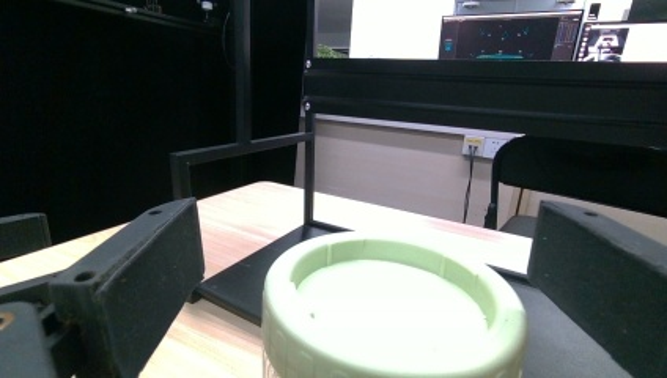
The point at (150, 282) closer than 0.2 meters to the lens?

Yes

Tell me the distance between the point at (563, 66) and the point at (559, 122). (Unit: m)

Best guess: 0.047 meters.

Less than 0.2 meters between the lens and the point at (559, 122)?

No

